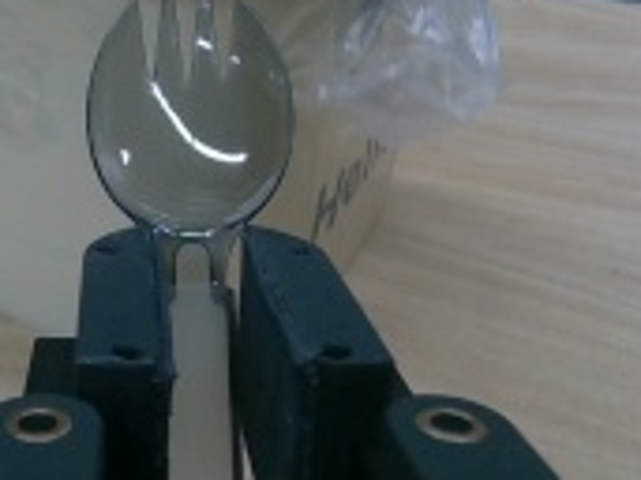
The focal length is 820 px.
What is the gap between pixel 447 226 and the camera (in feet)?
1.044

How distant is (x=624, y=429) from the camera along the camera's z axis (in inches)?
9.93

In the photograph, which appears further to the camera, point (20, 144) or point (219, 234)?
point (20, 144)

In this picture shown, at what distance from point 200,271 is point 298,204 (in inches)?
4.54

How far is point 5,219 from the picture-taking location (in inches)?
9.04

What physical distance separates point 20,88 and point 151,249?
117 mm

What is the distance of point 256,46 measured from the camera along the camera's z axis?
4.71 inches

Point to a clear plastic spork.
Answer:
[193,133]

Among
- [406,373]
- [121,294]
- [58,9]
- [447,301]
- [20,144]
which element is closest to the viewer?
[121,294]

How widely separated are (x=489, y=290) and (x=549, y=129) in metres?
0.110

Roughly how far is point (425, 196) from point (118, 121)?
0.231m

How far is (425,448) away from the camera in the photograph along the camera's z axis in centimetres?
7.1

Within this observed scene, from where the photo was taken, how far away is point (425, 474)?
0.067 m

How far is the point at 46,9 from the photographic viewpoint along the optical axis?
0.573ft

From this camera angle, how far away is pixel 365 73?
0.205 m

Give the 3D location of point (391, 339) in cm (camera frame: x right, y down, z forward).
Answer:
(2.1, 3.2, 27.2)

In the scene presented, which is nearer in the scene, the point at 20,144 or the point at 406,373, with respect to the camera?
the point at 20,144

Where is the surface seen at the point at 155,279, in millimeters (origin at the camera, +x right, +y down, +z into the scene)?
(-18, 4, 89)
